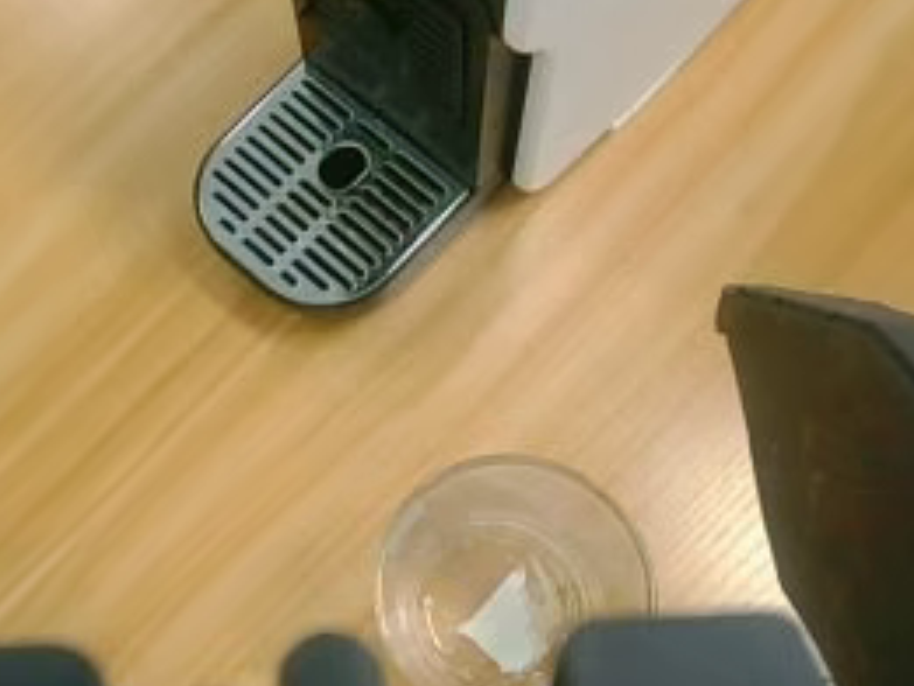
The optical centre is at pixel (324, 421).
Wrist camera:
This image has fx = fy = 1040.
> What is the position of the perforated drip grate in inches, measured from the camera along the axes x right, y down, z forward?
(-0.1, -3.1, 14.5)
